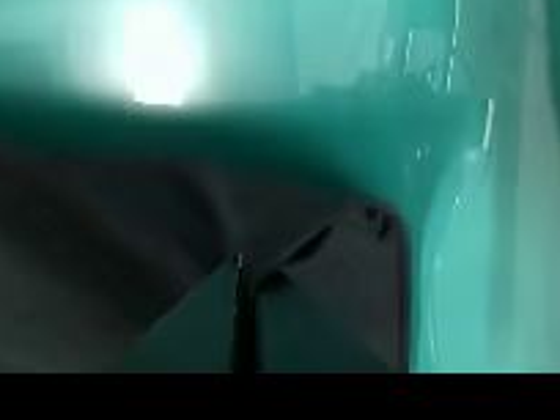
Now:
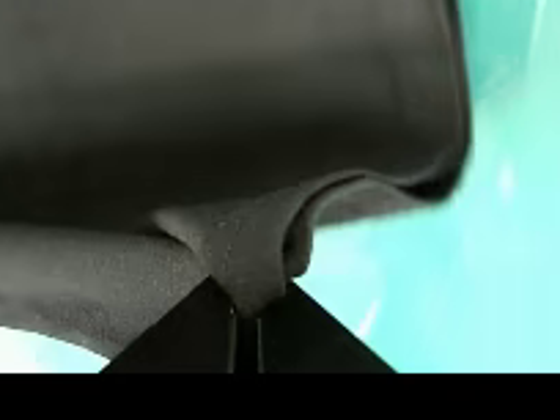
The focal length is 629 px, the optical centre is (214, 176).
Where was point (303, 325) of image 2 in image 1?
on the gripper
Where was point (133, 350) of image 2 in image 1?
on the gripper
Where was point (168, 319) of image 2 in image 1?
on the gripper
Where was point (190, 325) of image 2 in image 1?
on the gripper
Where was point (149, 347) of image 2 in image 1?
on the gripper
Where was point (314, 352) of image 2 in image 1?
on the gripper
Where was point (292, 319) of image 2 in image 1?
on the gripper
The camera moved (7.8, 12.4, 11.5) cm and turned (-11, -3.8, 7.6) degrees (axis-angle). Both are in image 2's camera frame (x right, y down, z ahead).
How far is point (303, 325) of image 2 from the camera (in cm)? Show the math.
Same point in image 1: it moves with the camera, so can't triangulate
Depth ≈ 12.5 cm
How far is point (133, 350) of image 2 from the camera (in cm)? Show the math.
Same point in image 1: it moves with the camera, so can't triangulate
Depth ≈ 11.4 cm
